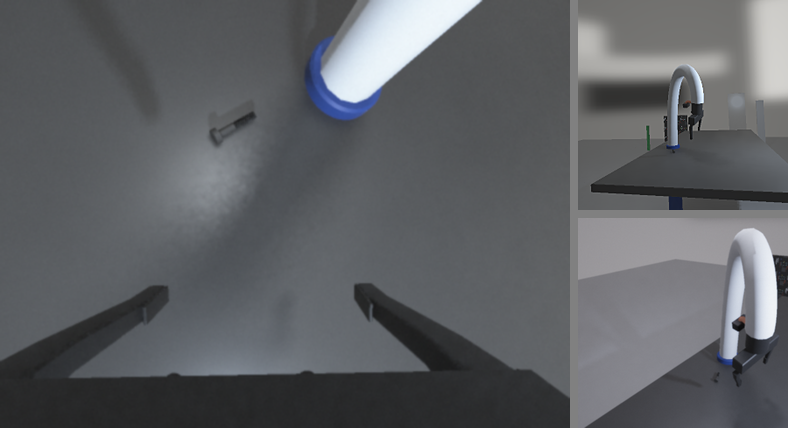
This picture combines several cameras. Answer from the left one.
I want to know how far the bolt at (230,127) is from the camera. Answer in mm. 255 mm
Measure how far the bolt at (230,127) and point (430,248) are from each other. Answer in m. 0.271 m
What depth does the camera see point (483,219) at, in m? 0.355 m
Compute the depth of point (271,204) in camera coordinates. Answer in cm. 27.1 cm
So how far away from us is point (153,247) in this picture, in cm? 23.6 cm
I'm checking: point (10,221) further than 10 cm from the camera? Yes
